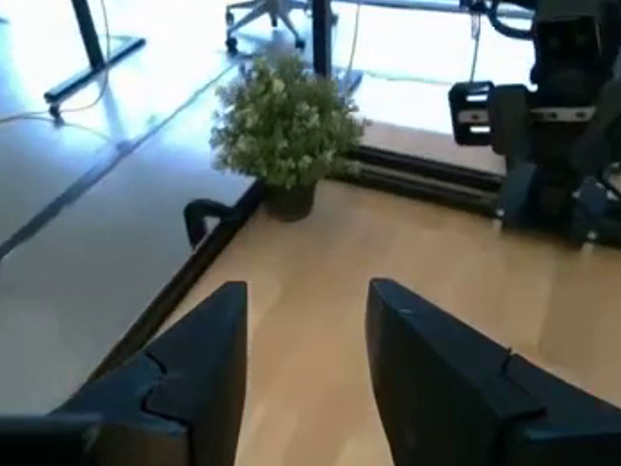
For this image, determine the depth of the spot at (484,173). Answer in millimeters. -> Looks like 840 mm.
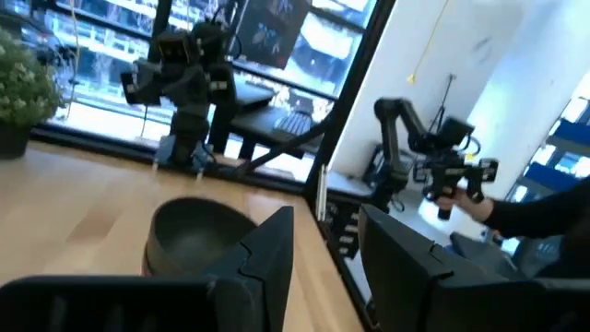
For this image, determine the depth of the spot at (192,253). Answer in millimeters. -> Looks like 388 mm.
